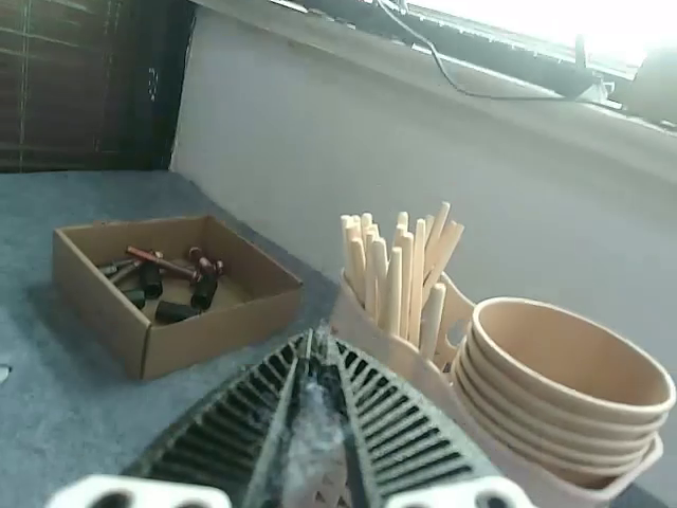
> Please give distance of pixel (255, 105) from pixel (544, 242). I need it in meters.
Approximately 0.381 m
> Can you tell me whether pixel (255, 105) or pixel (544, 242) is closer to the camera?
Pixel (544, 242)
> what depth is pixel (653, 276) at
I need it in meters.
Approximately 0.373 m
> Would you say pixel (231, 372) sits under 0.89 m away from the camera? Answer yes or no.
Yes
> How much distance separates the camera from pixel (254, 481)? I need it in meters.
Approximately 0.081 m
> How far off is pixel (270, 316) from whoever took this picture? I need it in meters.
Approximately 0.405 m
